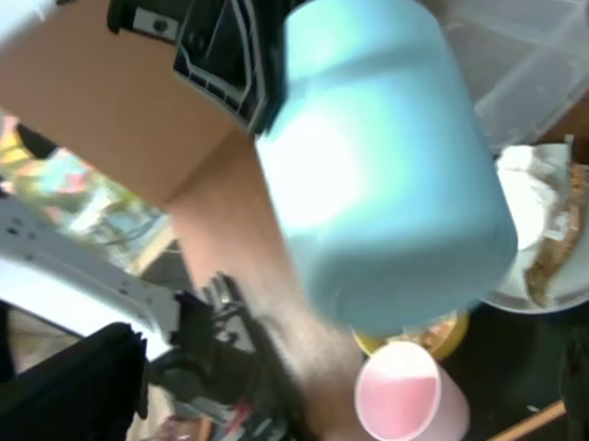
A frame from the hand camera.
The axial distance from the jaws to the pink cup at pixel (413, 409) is 21.6 centimeters.
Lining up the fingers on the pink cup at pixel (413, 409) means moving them 5.4 centimeters right and 28.0 centimeters down.
